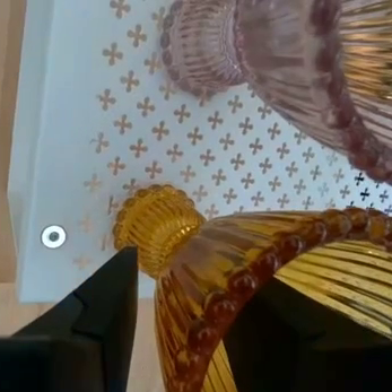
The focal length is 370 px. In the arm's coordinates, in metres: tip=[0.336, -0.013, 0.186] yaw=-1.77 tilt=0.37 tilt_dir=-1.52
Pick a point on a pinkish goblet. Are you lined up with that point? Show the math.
Pinkish goblet: at (326, 68)
Going straight down, the gripper lands at: (69, 161)
Gap right in the image ≈ 0.003 m
Gap up in the image ≈ 0.052 m
Image right, in the arm's axes = (cos(yaw), sin(yaw)) = (cos(-1.77), sin(-1.77)) = (-0.198, -0.980)
Image up, in the arm's axes = (-sin(yaw), cos(yaw)) = (0.980, -0.198)
Move = gap right * image right + gap up * image up = 0.003 * (-0.198, -0.980) + 0.052 * (0.980, -0.198) = (0.050, -0.013) m
Target = tip + move = (0.336, -0.013) + (0.050, -0.013) = (0.386, -0.026) m
Length of the move = sqrt(0.050^2 + (-0.013)^2) = 0.052 m
Lined up (within 0.02 m)? 0.052 >= 0.02, so no
